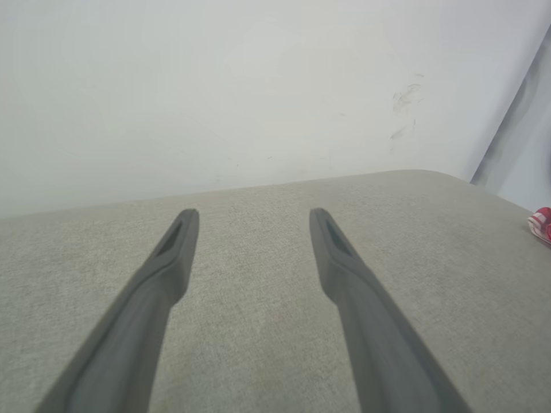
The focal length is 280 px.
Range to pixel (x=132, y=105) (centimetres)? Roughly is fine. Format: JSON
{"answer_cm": 41}
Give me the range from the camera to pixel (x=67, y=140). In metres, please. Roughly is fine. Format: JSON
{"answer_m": 0.39}
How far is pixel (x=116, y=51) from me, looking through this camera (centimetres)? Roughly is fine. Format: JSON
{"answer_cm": 37}
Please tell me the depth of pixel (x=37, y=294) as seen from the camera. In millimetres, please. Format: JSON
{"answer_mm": 196}
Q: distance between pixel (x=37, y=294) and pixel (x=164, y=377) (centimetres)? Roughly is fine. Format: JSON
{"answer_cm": 12}
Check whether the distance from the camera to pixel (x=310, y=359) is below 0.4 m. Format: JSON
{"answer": true}
